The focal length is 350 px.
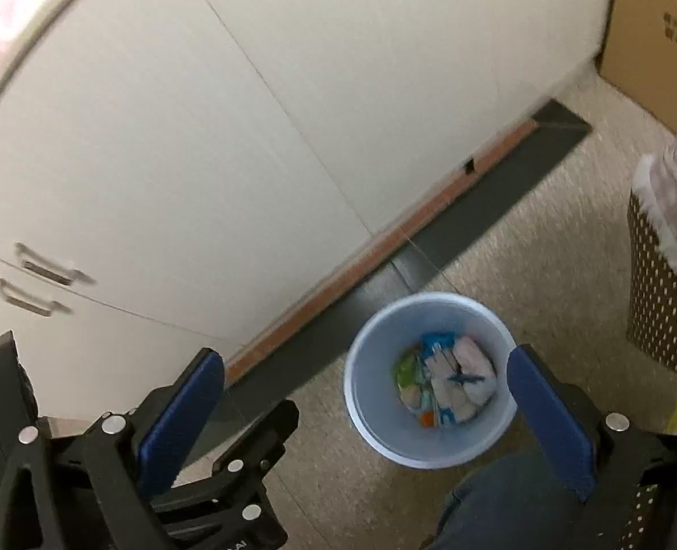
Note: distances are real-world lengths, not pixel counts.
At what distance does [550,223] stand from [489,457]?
54.7 centimetres

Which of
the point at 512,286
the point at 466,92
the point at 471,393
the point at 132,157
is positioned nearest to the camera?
the point at 132,157

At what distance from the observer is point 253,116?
14.91 inches

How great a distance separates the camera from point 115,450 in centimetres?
6.1

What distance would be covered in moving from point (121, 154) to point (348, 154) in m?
0.334

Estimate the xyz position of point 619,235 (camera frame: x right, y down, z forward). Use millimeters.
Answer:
(657, -83, 632)

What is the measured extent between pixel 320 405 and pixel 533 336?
1.644ft

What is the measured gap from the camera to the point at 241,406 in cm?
85.8

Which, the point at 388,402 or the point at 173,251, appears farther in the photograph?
the point at 388,402

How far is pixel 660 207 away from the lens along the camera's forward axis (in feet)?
0.686

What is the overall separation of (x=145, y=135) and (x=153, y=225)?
13.7 centimetres

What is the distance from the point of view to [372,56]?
15.47 inches

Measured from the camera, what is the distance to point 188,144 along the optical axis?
1.172 feet

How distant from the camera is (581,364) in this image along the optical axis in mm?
602

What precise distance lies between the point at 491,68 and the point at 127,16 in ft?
1.934

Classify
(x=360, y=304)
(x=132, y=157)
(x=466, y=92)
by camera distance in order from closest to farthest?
1. (x=132, y=157)
2. (x=466, y=92)
3. (x=360, y=304)

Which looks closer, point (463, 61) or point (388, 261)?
point (463, 61)

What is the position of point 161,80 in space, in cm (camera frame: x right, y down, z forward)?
(-18.0, -18.7, 27.7)

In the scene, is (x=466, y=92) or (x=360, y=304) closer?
(x=466, y=92)

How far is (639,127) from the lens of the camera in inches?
25.93

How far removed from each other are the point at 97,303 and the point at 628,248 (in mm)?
1062

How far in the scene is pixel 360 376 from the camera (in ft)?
1.729

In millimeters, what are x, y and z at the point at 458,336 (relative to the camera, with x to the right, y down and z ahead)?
(231, 121, 652)
